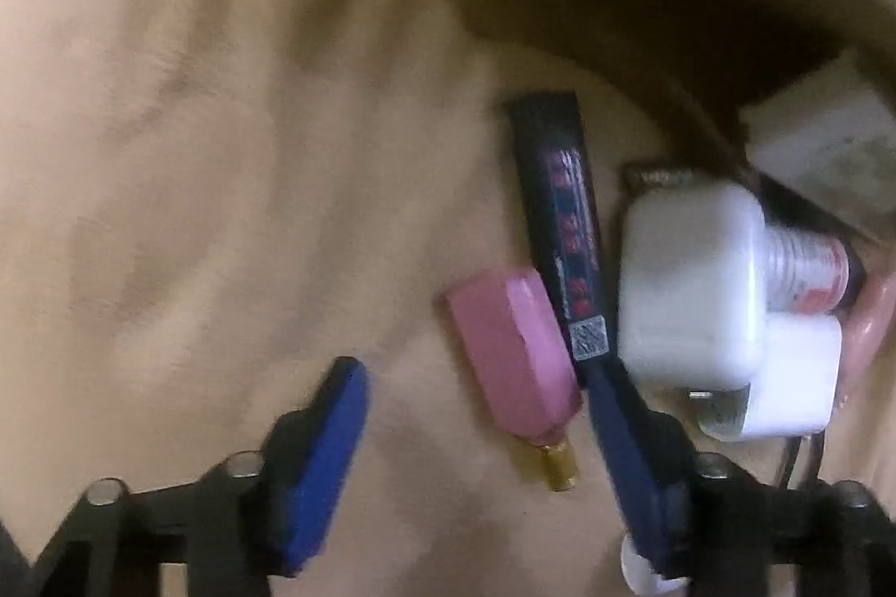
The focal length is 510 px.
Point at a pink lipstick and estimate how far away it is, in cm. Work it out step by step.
Pixel: (514, 355)
Edges: (485, 396), (571, 363)
Size in the image = √((571 - 485)² + (396 - 363)²) = 92 px
True size ≈ 1.9 cm
Distance = focal length × true size / size in the image = 510 × 1.9 / 92 = 10.5 cm
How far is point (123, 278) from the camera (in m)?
0.084
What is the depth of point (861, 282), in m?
0.126
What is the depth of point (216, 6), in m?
0.087
